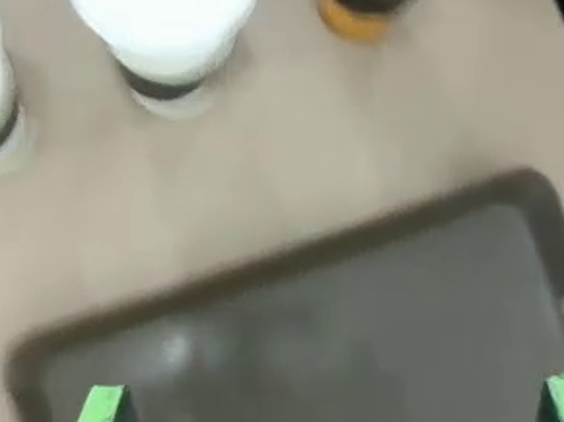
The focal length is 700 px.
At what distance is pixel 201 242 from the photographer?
0.464 m

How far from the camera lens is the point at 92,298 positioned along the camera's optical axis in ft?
1.477

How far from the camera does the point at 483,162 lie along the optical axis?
0.497 m

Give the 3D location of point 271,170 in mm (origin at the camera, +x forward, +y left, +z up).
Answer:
(478, 7, 28)

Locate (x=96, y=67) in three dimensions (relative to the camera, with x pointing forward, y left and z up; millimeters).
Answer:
(476, 131, 99)

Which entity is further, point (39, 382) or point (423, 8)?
point (423, 8)

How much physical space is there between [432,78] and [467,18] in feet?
0.202

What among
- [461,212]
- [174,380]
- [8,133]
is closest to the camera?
[8,133]

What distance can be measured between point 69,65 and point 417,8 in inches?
10.21

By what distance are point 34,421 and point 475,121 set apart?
0.369m

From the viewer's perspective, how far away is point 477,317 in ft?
1.559

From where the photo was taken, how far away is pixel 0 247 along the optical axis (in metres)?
0.448

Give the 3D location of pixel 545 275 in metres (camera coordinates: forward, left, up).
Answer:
(0.486, -0.190, -0.047)

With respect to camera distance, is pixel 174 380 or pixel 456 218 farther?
pixel 456 218

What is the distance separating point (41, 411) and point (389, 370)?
0.757 ft

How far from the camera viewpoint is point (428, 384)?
463mm

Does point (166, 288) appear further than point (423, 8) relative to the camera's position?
No

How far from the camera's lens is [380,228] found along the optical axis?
1.507ft

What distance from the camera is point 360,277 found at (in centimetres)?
47.0

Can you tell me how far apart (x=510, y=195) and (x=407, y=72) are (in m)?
0.116

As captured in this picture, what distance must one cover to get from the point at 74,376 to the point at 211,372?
0.089m

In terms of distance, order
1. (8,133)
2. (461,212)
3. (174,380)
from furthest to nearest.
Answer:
1. (461,212)
2. (174,380)
3. (8,133)

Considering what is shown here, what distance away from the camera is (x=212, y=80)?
449 millimetres
